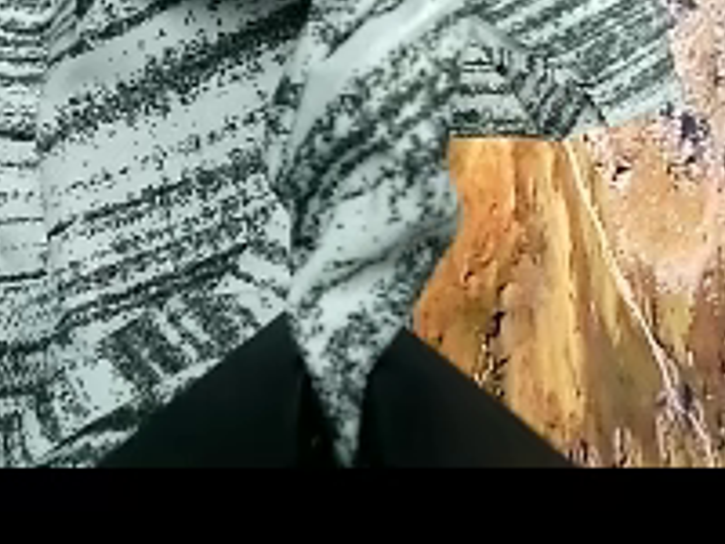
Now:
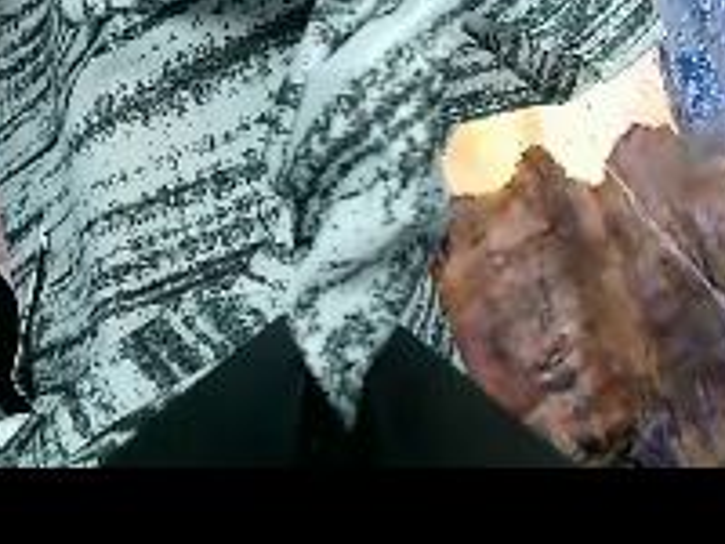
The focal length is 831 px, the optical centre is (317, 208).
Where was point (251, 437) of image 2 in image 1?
on the gripper
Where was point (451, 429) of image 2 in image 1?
on the gripper
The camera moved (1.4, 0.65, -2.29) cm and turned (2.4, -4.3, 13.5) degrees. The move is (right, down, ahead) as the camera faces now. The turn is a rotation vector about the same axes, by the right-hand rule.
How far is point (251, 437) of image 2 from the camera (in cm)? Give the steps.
Same point in image 1: it moves with the camera, so can't triangulate
Estimated depth ~ 10.6 cm
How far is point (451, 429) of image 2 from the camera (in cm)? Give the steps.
Same point in image 1: it moves with the camera, so can't triangulate
Estimated depth ~ 9.6 cm
